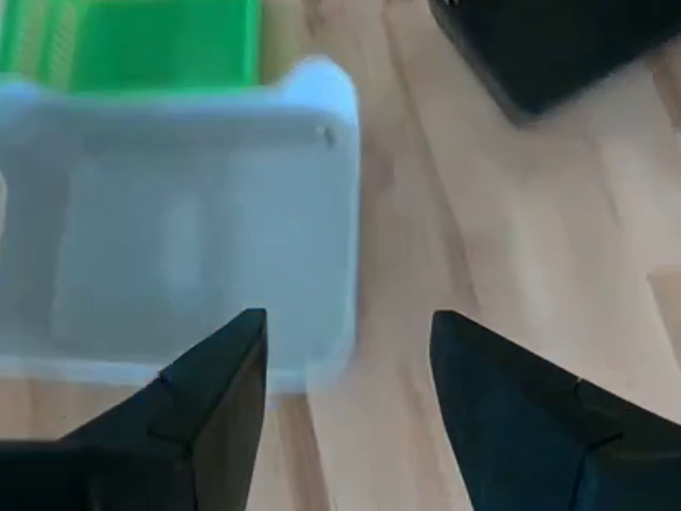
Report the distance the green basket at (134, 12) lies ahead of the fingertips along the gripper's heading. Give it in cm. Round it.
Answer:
28
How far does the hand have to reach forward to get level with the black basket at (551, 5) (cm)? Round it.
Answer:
24
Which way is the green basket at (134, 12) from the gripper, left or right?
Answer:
left
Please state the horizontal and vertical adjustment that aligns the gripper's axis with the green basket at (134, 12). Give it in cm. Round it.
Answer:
13 to the left, 8 up
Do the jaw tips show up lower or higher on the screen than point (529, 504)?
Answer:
higher
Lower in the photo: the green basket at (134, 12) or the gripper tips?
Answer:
the gripper tips
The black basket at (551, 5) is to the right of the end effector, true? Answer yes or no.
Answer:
yes
